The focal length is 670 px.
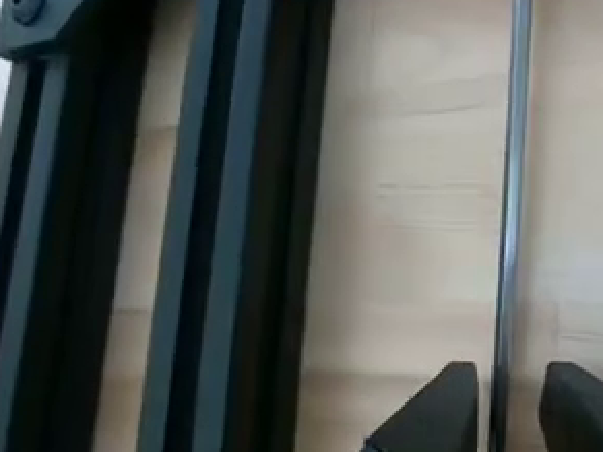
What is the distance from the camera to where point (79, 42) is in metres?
0.168

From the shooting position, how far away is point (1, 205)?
0.548ft

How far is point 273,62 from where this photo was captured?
0.134 meters

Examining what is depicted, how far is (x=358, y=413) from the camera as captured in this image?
12.2cm

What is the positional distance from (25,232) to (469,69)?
10.0 cm

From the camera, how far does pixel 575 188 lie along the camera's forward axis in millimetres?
107

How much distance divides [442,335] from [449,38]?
0.188 feet

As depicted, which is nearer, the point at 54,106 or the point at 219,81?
the point at 219,81

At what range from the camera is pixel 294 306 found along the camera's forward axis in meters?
0.131

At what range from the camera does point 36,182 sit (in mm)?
160

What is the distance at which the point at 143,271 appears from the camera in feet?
0.534

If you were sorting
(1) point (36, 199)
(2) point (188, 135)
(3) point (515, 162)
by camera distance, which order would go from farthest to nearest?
1. (1) point (36, 199)
2. (2) point (188, 135)
3. (3) point (515, 162)

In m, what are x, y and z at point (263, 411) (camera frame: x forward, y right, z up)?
(0.125, -0.007, -0.034)

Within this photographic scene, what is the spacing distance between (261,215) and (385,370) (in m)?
0.036

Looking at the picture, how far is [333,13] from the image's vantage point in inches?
5.80

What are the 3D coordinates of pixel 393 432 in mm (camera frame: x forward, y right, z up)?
(76, 11, -24)

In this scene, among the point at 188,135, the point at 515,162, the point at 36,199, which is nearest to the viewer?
the point at 515,162

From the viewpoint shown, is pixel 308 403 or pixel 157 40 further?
pixel 157 40

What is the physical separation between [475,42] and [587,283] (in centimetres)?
5.1

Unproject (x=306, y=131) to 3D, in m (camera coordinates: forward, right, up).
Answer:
(0.139, 0.002, 0.019)

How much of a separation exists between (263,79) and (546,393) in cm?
7.7

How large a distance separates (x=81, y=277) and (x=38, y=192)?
0.020 metres

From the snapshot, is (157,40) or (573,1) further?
(157,40)
